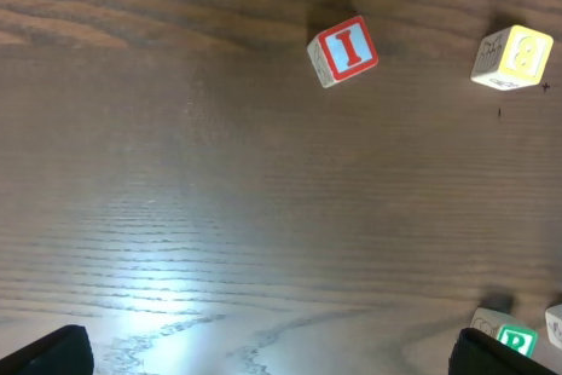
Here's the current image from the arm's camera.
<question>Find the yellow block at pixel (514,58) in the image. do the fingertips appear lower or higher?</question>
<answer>lower</answer>
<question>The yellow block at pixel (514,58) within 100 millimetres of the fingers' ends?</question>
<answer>no</answer>
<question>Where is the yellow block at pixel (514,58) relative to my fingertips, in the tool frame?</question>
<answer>154 millimetres to the right, 49 millimetres up and 188 millimetres forward</answer>
